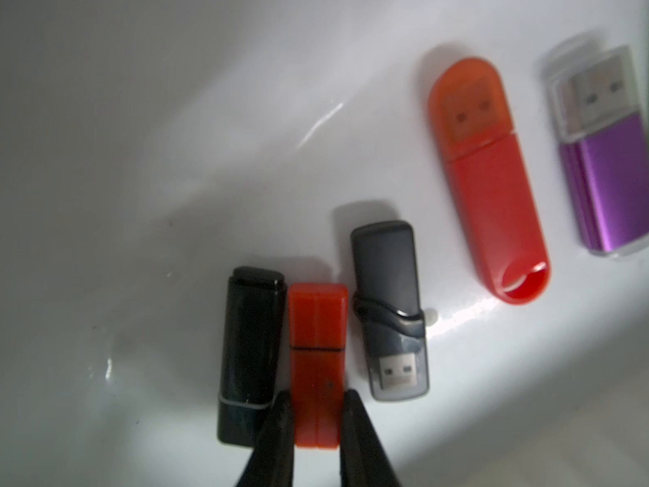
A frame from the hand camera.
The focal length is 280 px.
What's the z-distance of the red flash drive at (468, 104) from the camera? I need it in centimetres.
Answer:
7.0cm.
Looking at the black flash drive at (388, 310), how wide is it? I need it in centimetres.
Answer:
1.9cm.
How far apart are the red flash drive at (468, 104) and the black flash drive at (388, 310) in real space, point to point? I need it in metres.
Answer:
0.055m.
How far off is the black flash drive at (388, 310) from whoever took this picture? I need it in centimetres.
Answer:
8.1cm.
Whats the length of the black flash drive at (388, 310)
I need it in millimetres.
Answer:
53mm.
